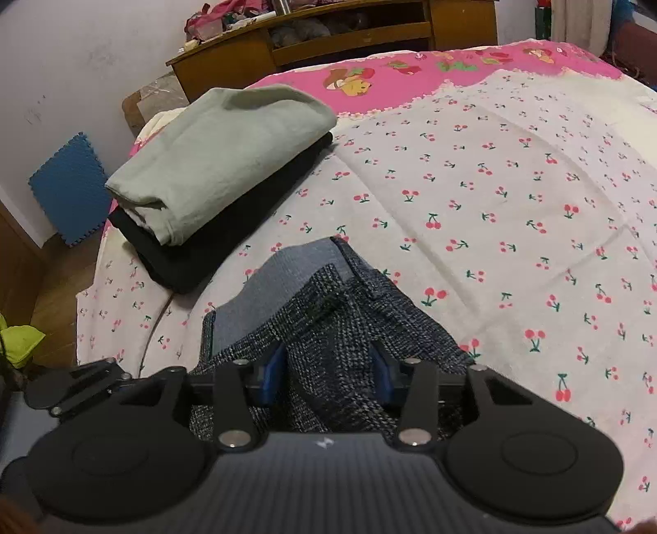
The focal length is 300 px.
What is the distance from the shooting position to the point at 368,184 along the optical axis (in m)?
0.27

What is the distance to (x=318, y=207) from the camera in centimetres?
27.1

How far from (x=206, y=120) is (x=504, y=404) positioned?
1.250ft

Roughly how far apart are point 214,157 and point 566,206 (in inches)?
12.55

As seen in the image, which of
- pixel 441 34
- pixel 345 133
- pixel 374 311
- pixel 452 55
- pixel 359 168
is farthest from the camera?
pixel 441 34

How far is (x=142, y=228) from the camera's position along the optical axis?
0.26m

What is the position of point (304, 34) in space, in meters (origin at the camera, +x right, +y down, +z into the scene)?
(-0.075, -0.897, 0.875)

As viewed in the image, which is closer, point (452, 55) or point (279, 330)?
point (279, 330)

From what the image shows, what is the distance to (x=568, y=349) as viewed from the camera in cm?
13.8

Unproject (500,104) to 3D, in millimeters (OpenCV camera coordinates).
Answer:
(221, -215, 293)

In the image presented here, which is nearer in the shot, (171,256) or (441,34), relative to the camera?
(171,256)

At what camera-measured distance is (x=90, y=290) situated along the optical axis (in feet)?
1.02

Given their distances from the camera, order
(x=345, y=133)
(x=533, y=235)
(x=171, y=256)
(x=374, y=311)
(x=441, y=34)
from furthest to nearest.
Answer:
(x=441, y=34), (x=345, y=133), (x=171, y=256), (x=533, y=235), (x=374, y=311)

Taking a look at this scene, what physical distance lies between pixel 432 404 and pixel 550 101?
1.475ft

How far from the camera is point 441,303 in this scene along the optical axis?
18.4 cm

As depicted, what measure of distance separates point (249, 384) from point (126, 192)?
272 mm

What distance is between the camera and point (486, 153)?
0.26 meters

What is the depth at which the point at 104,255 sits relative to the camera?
34.8 centimetres

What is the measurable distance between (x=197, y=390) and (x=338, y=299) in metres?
0.08

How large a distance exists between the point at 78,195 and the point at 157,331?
1.84 m

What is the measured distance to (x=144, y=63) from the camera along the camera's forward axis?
1099mm

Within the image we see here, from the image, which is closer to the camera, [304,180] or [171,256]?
[171,256]

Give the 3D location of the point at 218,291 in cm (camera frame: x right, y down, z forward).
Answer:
(-8.9, 1.3, 24.6)
